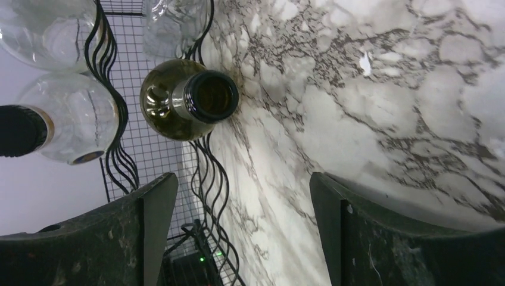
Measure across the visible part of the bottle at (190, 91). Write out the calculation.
Real size ≈ 6.9 cm
Opposite edges: (172, 138), (201, 64)
Apparent size = √((201 − 172)² + (138 − 64)²) = 79 px
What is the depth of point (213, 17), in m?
0.251
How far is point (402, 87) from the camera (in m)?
0.096
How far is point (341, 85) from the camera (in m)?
0.125
